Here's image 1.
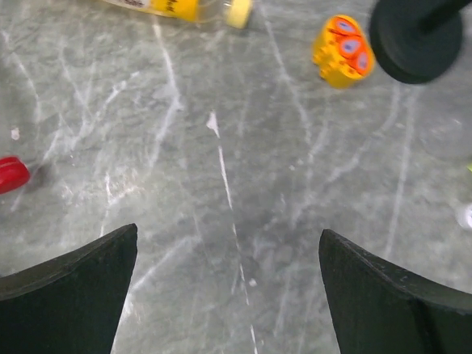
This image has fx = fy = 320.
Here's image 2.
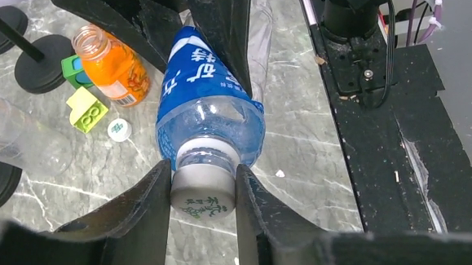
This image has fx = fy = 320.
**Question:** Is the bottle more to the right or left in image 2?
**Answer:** left

